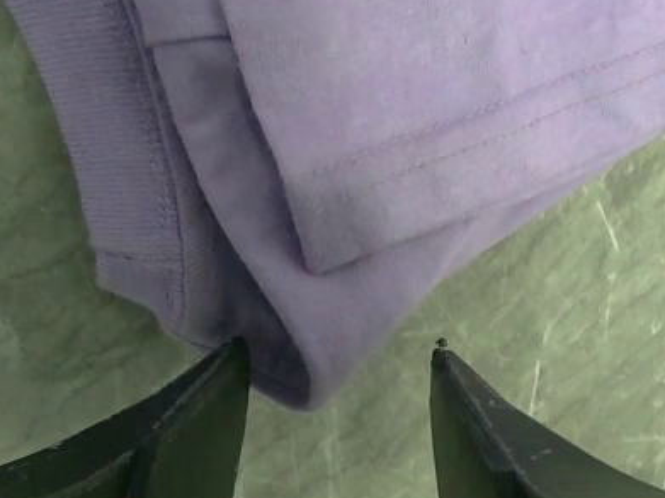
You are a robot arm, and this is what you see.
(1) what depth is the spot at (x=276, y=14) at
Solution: approx. 0.120 metres
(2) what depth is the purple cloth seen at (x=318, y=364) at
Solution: approx. 0.139 metres
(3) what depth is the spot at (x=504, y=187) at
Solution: approx. 0.141 metres
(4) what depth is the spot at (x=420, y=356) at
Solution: approx. 0.184 metres
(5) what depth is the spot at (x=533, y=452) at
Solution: approx. 0.085 metres
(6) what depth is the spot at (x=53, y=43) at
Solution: approx. 0.121 metres
